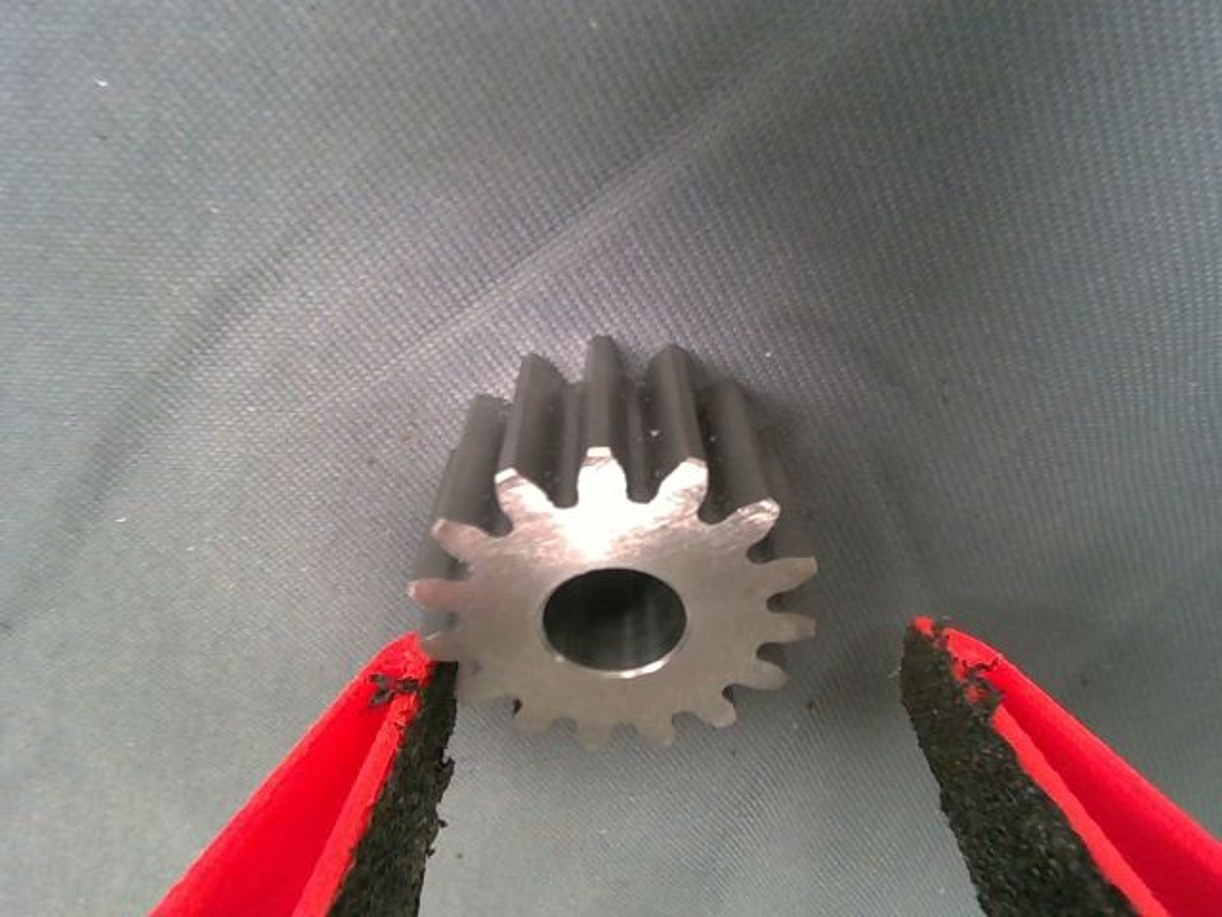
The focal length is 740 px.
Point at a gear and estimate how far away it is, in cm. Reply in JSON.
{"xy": [613, 558], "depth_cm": 7.0}
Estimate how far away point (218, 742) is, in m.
0.120
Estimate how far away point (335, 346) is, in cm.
8.3
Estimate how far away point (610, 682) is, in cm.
7.8
